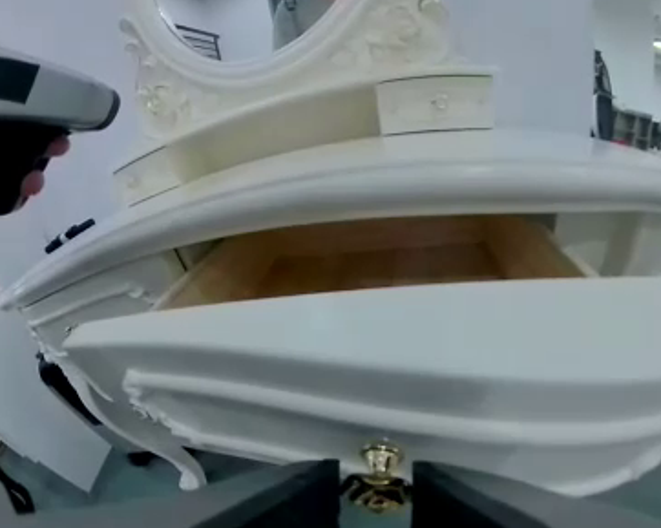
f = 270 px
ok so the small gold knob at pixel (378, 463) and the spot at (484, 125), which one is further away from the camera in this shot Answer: The spot at (484, 125), it's more distant.
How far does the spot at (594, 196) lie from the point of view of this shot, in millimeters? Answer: 115 millimeters or so.
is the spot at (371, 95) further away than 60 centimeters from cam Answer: Nope.
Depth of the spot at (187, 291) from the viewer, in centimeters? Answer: Depth: 24.2 centimeters.
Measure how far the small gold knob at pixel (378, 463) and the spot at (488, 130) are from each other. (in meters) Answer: 0.445 meters or so.
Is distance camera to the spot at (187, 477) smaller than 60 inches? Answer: Yep.
